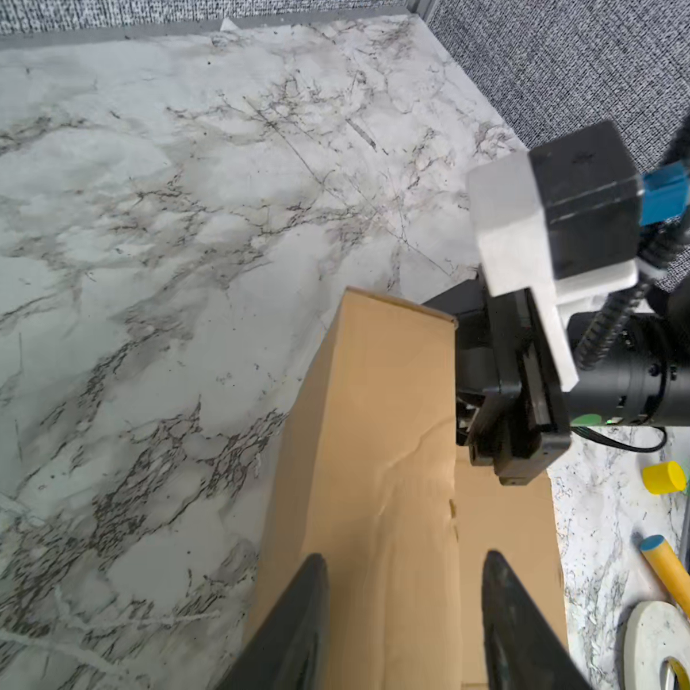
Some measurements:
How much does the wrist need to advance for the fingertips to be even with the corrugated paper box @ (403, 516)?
Projected onto the approach axis, the distance from the fingertips to the corrugated paper box @ (403, 516) comes to 28 mm.
